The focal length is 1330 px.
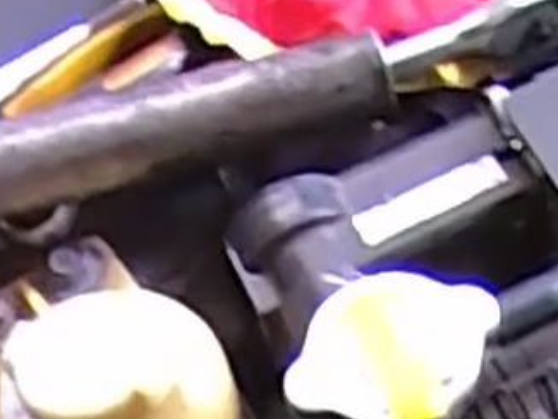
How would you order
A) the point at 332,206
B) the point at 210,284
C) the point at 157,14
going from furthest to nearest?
the point at 157,14 → the point at 210,284 → the point at 332,206

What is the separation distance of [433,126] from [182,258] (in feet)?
0.307

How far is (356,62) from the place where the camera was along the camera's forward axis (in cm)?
42.6

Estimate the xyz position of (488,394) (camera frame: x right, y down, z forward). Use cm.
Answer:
(5.7, 5.0, 36.1)

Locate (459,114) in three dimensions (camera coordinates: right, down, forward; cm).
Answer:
(5.9, -3.1, 43.4)

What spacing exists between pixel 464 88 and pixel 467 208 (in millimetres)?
55

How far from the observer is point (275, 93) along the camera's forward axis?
0.419 m

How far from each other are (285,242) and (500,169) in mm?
70

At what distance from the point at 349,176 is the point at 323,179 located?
13mm

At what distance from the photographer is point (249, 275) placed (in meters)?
0.406

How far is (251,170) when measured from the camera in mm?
444

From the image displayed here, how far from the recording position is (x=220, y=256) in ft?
1.426

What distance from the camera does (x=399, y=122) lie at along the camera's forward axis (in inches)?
17.31

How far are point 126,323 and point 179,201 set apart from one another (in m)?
0.056

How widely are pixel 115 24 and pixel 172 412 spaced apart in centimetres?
17.6

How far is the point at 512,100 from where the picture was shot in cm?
42.0

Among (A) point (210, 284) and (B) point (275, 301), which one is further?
(A) point (210, 284)

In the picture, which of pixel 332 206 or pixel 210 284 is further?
pixel 210 284

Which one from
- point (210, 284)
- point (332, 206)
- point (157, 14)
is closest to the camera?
point (332, 206)

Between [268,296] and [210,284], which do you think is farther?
[210,284]

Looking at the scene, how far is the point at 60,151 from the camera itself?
41.7cm

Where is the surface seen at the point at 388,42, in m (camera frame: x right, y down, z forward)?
(0.036, -0.055, 0.438)

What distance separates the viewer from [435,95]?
44.6 cm
